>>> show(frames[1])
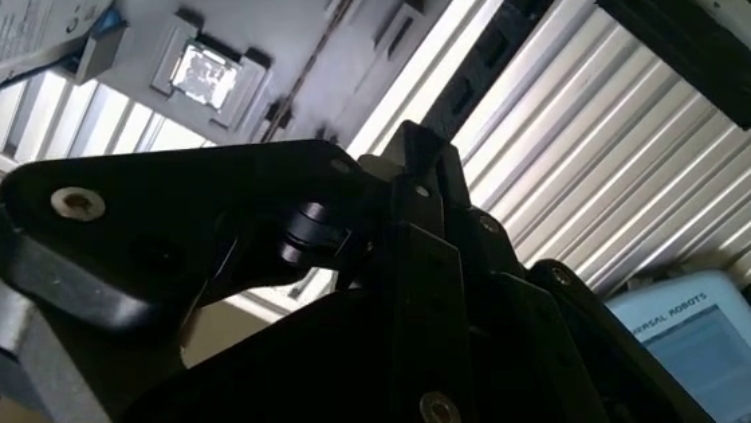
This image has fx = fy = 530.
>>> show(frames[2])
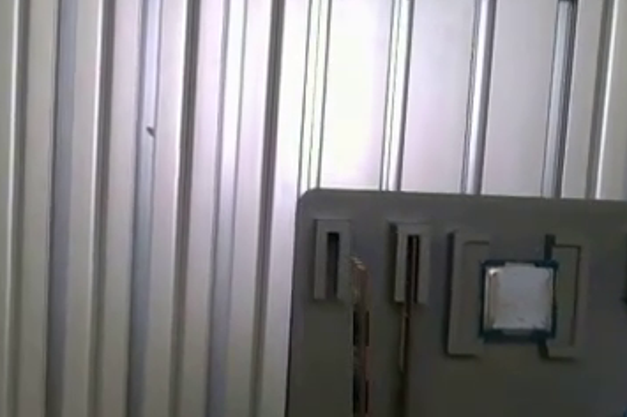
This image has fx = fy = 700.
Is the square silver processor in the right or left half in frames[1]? left
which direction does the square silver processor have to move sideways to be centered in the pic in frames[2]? left
